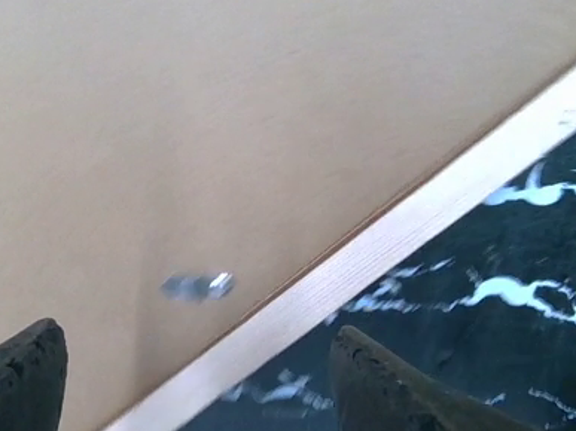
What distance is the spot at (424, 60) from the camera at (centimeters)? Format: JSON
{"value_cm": 19.7}
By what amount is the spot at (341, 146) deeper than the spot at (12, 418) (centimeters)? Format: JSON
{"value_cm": 9.9}
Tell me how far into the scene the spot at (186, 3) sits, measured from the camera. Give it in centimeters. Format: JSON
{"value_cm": 19.2}
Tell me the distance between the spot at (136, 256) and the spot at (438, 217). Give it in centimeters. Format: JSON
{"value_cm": 9.5}
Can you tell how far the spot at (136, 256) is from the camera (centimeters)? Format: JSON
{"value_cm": 20.6}
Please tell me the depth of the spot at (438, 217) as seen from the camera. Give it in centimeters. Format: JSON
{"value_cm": 20.1}
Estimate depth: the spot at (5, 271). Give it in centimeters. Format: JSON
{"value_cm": 20.6}
